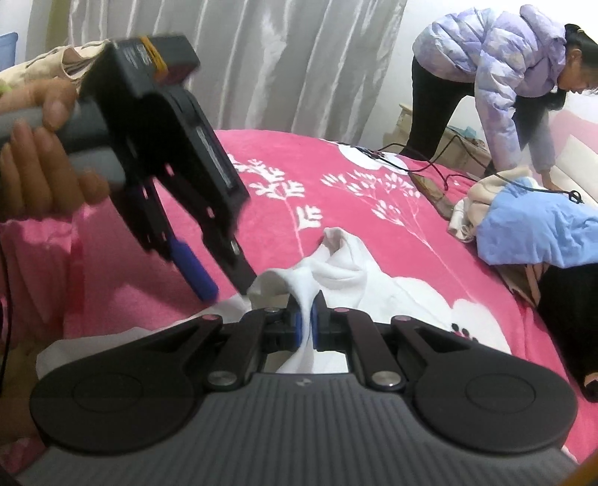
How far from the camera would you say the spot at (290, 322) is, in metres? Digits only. 0.10
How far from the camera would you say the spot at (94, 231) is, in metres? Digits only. 0.21
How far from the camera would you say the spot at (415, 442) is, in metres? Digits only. 0.04
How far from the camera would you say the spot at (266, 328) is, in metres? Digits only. 0.10
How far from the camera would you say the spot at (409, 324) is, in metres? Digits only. 0.09
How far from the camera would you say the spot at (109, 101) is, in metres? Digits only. 0.10
